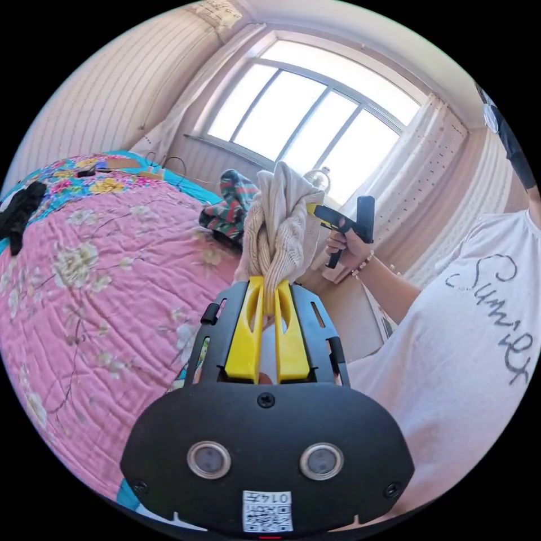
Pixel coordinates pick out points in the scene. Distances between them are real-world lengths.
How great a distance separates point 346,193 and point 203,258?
1494 millimetres

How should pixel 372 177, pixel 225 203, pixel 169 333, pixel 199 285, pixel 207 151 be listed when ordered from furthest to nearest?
pixel 207 151 > pixel 372 177 > pixel 225 203 > pixel 199 285 > pixel 169 333

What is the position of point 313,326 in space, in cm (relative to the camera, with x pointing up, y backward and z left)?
(-2.7, -8.2, -2.1)

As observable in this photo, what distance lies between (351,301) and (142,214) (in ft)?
5.270

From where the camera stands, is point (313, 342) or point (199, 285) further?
point (199, 285)

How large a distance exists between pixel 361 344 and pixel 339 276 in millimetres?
802

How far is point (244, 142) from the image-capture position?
142.2cm

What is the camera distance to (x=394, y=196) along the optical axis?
955 millimetres

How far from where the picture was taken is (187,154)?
1412mm

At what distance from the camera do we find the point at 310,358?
6.6cm

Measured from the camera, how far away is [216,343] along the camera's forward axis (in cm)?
7.0

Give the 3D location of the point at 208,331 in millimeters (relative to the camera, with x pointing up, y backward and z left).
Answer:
(-29, -76, 33)

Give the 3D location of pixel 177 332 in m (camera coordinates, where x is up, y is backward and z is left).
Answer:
(-0.135, -0.329, 0.231)

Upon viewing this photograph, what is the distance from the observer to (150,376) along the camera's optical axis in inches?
8.77

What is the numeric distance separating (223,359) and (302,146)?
1.846 meters

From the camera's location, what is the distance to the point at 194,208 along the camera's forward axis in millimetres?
785

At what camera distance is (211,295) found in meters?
0.461

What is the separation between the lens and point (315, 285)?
1955 millimetres

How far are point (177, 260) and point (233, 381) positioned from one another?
0.527 m

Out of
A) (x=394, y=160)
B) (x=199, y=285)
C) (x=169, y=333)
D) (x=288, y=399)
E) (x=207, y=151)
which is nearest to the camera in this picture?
(x=288, y=399)

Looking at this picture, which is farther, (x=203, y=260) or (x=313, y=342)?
(x=203, y=260)

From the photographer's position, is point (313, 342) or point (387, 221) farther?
point (387, 221)

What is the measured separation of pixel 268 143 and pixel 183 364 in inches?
76.92
